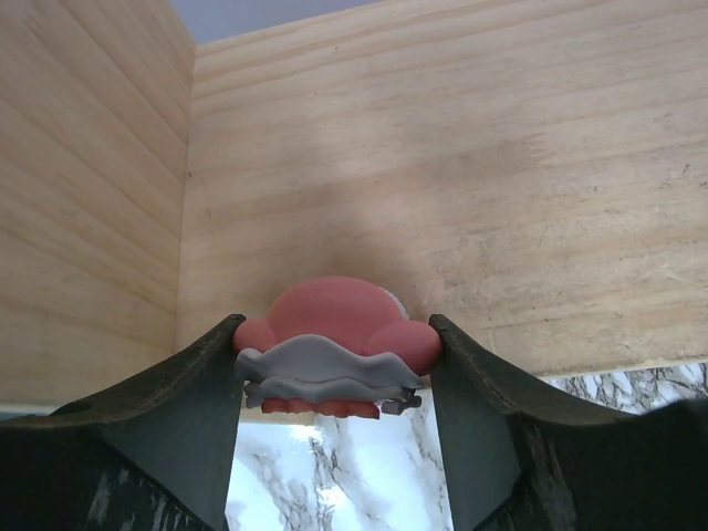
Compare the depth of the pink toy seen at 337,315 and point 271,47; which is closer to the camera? the pink toy seen at 337,315
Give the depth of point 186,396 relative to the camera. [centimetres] 9.1 centimetres
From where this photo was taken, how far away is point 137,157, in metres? 0.176 metres
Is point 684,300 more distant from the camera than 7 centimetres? yes
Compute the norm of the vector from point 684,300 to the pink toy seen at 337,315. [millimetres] 127 millimetres
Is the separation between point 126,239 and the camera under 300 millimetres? yes
